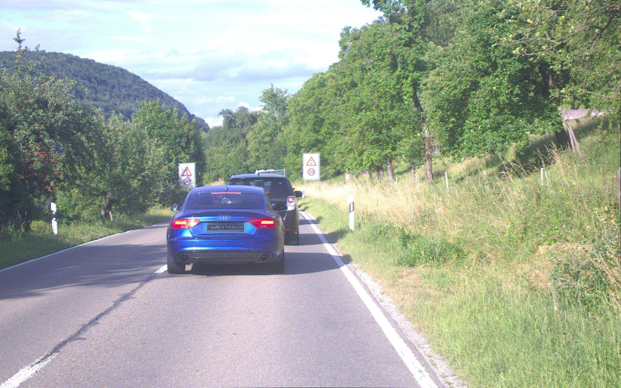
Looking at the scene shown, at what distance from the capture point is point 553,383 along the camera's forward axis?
24.4 feet

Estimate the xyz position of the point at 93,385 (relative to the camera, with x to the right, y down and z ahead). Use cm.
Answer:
(-158, 142, 813)

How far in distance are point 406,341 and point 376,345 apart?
34 centimetres

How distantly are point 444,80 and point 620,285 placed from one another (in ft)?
89.9

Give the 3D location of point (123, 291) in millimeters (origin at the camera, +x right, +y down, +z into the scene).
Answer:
(-2513, 1360, 15015)

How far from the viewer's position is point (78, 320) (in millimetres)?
11831

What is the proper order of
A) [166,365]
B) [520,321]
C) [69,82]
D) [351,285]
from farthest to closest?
[69,82]
[351,285]
[520,321]
[166,365]

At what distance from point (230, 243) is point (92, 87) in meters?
24.5

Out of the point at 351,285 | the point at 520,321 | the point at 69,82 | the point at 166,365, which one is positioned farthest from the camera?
the point at 69,82

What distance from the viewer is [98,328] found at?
11.1 m

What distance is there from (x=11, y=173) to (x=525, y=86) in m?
16.4

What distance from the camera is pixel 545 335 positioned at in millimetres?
8948

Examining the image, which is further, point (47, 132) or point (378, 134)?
point (378, 134)

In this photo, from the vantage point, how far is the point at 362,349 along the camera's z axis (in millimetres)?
9913

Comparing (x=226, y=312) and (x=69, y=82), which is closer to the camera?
(x=226, y=312)

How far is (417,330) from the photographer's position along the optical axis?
37.0 feet

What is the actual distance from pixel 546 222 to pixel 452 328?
342 inches

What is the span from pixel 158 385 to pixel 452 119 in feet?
100

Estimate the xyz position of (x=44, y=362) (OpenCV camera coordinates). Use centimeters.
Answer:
(-216, 140, 906)

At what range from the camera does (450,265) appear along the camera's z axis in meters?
18.1

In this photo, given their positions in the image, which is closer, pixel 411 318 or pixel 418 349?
pixel 418 349

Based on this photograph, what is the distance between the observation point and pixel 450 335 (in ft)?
33.5

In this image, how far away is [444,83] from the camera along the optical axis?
38.1 meters
